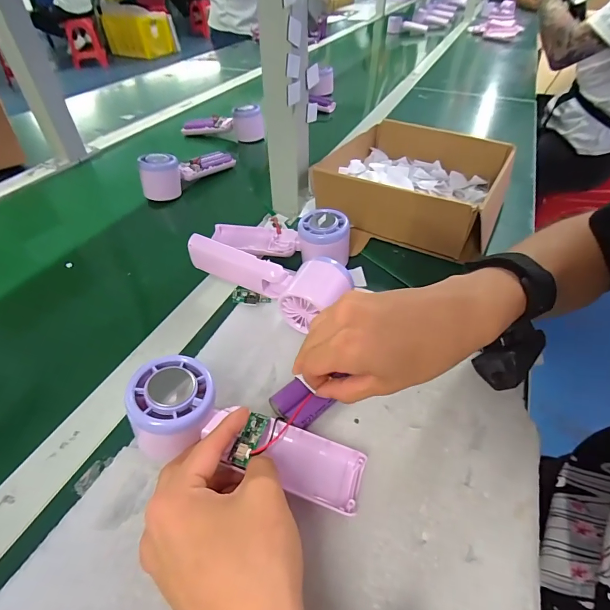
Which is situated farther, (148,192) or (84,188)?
(84,188)

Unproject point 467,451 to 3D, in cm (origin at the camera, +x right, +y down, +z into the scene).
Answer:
(11.8, 10.6, 27.1)

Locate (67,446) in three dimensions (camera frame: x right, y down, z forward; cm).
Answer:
(-18.3, 10.9, 28.8)

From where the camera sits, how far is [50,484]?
0.267 meters

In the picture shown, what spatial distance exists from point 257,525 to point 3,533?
191 millimetres

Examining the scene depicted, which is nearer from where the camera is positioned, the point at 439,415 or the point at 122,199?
the point at 439,415

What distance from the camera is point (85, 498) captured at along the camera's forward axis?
0.826 feet

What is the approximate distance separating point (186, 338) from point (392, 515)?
239 millimetres

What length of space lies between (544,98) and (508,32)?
0.368 meters

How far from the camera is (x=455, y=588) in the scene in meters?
0.215

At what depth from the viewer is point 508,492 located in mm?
251

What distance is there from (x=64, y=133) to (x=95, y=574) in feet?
2.255

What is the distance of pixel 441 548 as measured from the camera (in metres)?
0.230

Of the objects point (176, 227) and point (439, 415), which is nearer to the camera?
point (439, 415)

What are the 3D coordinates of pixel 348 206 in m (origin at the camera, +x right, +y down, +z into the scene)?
(0.055, -0.124, 0.469)

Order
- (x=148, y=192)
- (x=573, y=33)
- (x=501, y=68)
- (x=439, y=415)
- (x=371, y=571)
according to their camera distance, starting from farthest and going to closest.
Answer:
(x=501, y=68), (x=573, y=33), (x=148, y=192), (x=439, y=415), (x=371, y=571)

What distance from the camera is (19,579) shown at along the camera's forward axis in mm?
219

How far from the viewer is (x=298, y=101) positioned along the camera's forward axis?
422 mm

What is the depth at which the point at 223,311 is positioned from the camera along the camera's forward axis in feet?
1.261

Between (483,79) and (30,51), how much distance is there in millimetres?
1223

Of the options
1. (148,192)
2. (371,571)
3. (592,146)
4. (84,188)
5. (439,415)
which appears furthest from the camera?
(592,146)

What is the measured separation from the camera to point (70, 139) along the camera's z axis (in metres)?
0.654

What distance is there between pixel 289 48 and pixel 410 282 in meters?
0.276
